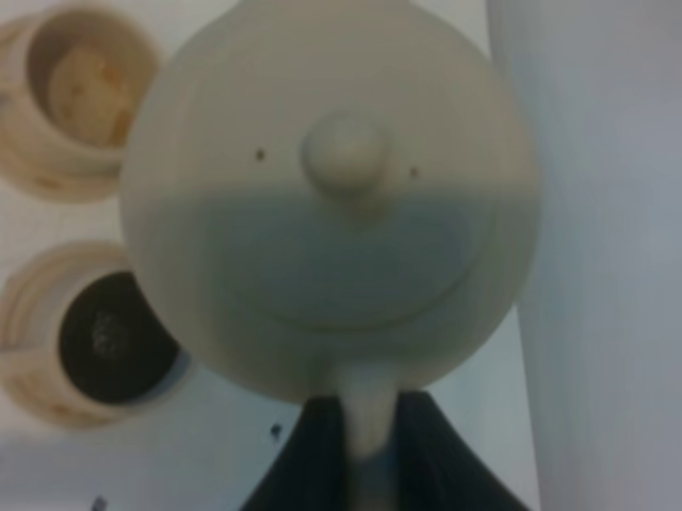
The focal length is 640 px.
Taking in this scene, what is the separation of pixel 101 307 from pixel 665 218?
0.328m

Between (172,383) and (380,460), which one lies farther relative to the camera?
(172,383)

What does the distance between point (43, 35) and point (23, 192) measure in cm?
6.2

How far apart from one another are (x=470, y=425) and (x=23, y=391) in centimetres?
25.8

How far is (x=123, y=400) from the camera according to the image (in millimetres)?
230

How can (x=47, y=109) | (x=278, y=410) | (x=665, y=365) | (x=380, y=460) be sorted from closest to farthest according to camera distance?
1. (x=380, y=460)
2. (x=47, y=109)
3. (x=278, y=410)
4. (x=665, y=365)

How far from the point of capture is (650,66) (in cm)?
38.7

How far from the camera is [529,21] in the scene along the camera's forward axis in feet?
1.437

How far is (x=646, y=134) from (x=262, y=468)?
0.973 ft

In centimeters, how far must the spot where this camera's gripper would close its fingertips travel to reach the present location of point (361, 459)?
1.5

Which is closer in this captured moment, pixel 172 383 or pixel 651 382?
pixel 172 383

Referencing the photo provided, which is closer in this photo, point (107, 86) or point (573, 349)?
point (107, 86)

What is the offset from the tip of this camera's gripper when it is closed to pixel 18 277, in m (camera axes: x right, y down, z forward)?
(-0.119, -0.024, 0.112)

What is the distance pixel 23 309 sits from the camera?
22.0 centimetres

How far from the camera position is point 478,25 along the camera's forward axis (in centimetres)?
41.6

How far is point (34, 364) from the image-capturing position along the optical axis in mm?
213

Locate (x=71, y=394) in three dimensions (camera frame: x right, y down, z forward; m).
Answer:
(-0.085, 0.043, 0.208)

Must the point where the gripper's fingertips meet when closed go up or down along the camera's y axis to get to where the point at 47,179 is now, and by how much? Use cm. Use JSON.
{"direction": "up", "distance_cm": 6.0}

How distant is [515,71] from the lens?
1.483 ft

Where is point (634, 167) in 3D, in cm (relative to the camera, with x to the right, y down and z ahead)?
(18.3, -5.7, 40.2)

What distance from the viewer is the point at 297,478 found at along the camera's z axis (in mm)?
87

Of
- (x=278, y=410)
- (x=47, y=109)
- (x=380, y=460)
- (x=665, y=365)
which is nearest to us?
(x=380, y=460)

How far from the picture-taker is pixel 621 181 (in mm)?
409

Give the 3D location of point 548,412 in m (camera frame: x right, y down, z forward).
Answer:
(0.150, 0.110, 0.463)

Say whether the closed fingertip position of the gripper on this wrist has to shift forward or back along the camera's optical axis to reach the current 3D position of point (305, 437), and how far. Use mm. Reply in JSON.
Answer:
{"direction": "back", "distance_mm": 21}

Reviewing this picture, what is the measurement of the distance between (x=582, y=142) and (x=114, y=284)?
1.045 feet

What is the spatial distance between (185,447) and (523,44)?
34.2 cm
